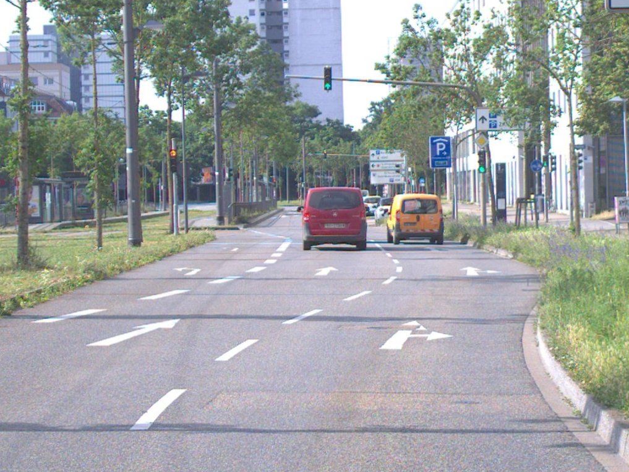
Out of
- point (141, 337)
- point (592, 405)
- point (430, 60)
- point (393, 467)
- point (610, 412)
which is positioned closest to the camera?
point (393, 467)

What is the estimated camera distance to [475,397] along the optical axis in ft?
53.4

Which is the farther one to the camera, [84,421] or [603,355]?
[603,355]

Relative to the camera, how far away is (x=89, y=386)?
1710cm

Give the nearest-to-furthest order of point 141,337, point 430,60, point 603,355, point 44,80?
1. point 603,355
2. point 141,337
3. point 44,80
4. point 430,60

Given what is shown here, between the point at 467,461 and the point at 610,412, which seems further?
the point at 610,412

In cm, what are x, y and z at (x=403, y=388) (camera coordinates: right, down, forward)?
(71, 121, 1700)

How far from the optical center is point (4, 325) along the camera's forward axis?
980 inches

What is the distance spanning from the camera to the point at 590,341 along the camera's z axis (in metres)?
18.2

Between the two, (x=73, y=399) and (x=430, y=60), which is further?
(x=430, y=60)

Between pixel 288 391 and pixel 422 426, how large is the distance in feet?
8.86

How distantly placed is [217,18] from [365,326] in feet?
136

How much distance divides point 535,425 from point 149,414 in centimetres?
269

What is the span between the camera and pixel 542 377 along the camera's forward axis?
18008 millimetres

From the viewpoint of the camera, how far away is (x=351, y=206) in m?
61.7

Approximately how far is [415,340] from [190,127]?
186 ft

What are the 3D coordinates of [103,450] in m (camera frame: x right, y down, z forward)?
(-1.27, 1.28, 12.76)

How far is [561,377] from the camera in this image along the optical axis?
18.1 meters

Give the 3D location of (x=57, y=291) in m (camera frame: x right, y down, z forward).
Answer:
(-3.81, 0.82, 31.40)

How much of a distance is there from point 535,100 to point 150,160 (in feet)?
68.6

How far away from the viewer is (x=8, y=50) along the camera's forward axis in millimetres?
33303

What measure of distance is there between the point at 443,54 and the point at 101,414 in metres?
63.7

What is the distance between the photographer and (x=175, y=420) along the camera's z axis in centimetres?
1445
